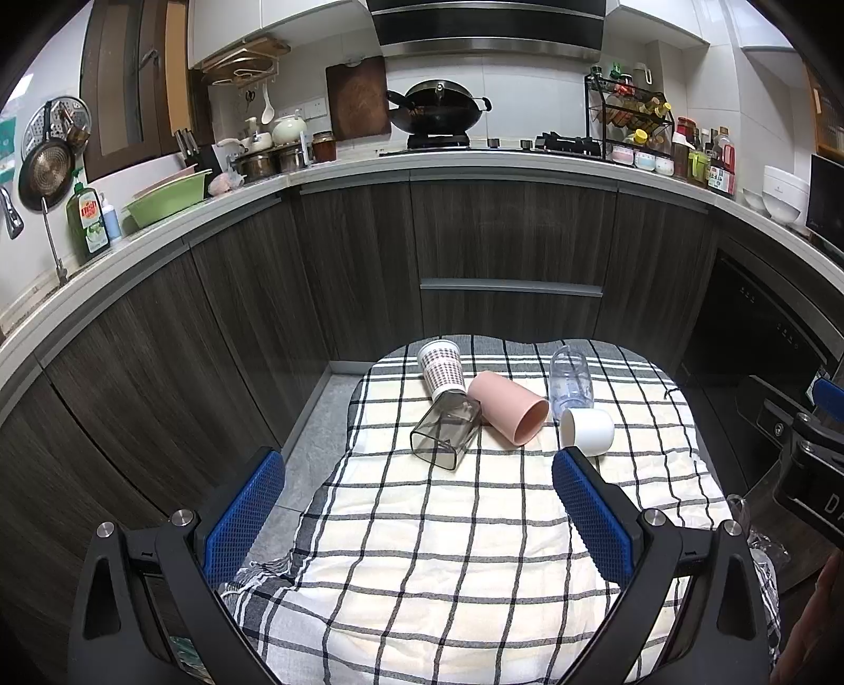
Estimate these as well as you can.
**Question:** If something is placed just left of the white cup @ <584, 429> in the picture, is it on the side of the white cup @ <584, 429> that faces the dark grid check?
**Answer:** yes

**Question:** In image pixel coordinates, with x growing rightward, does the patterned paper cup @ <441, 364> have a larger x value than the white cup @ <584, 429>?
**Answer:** no

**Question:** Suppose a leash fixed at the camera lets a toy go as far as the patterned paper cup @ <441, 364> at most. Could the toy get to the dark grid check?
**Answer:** yes

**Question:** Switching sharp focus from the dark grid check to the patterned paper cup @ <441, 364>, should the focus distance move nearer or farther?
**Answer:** farther

